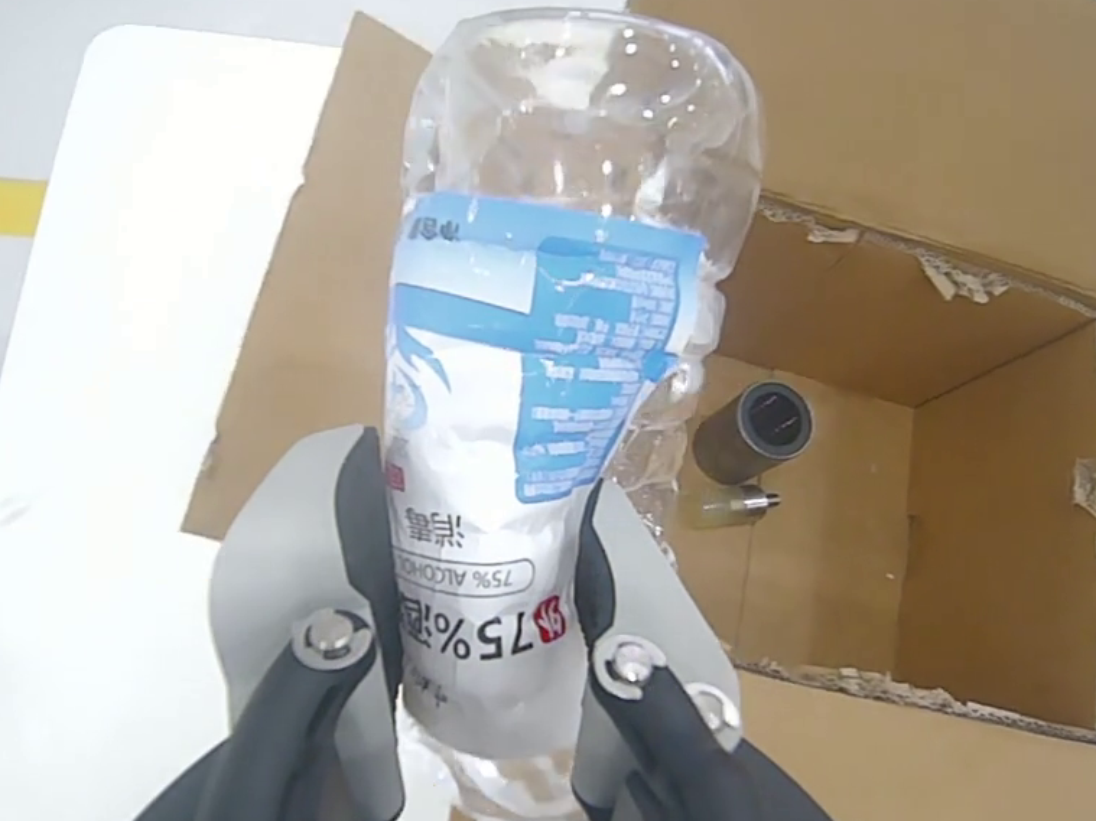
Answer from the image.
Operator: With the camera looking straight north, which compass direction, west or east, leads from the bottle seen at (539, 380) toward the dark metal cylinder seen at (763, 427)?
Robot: east
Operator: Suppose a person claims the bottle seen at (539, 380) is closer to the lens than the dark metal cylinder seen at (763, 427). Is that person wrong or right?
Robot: right
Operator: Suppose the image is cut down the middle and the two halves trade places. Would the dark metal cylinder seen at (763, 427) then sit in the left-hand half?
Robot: yes
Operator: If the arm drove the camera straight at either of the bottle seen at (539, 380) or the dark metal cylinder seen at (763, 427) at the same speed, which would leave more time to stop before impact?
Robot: the dark metal cylinder
